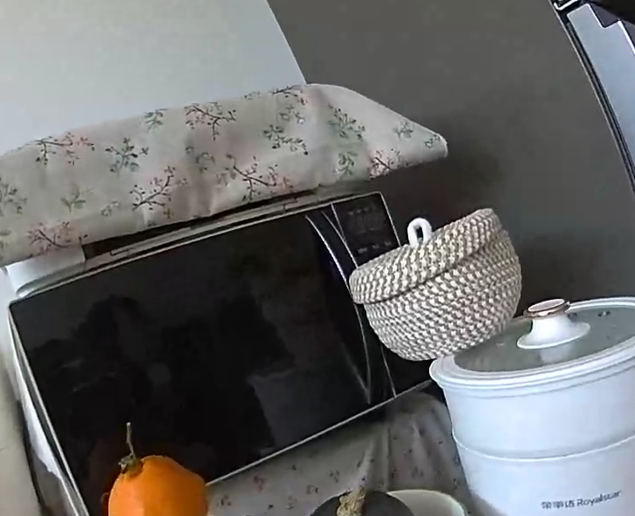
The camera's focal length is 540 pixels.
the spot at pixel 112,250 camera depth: 50.2 cm
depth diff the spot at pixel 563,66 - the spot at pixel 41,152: 10.7 cm
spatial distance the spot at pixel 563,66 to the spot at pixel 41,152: 58.2 cm
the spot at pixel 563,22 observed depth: 55.4 cm
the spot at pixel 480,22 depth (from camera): 65.3 cm
